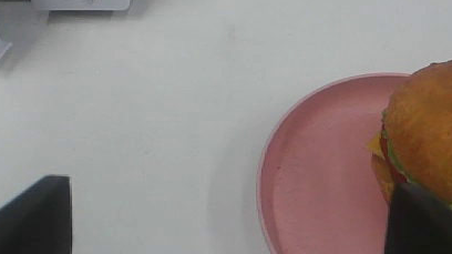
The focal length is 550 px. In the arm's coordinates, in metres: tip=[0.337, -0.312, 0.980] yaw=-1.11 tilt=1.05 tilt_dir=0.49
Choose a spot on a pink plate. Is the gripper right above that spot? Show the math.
Pink plate: at (324, 195)
Where the gripper would land: below the picture
Offset right in the picture ≈ 0.057 m
Offset up in the picture ≈ 0.129 m
Picture right, in the arm's axes = (cos(yaw), sin(yaw)) = (cos(-1.11), sin(-1.11)) = (0.445, -0.896)
Picture up, in the arm's axes = (-sin(yaw), cos(yaw)) = (0.896, 0.445)
Move = offset right × picture right + offset up × picture up = 0.057 × (0.445, -0.896) + 0.129 × (0.896, 0.445) = (0.141, 0.006) m
Target = tip + move = (0.337, -0.312) + (0.141, 0.006) = (0.478, -0.306) m
Length of the move = √(0.141² + 0.006²) = 0.141 m
Lined up (within 0.02 m)? 0.141 ≥ 0.02, so no
